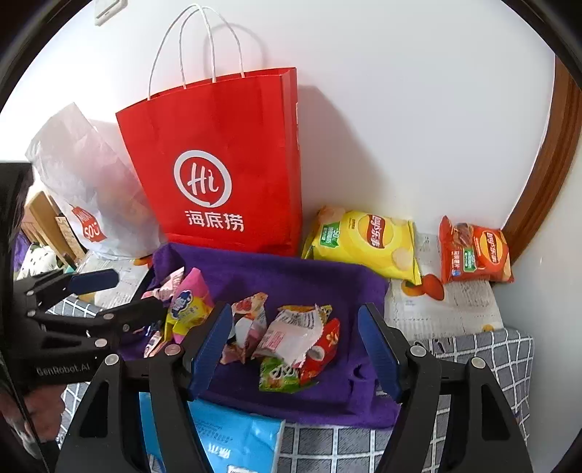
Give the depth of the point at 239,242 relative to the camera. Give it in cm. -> 31.8 centimeters
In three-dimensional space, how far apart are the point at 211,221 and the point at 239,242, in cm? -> 5.1 centimeters
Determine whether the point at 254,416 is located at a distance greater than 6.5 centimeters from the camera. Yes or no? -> yes
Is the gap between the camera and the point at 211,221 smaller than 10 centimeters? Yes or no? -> no
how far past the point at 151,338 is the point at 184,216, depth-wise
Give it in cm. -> 7.7 centimeters
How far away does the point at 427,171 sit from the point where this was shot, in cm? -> 30.3 centimeters
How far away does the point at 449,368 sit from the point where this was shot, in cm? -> 6.3 centimeters
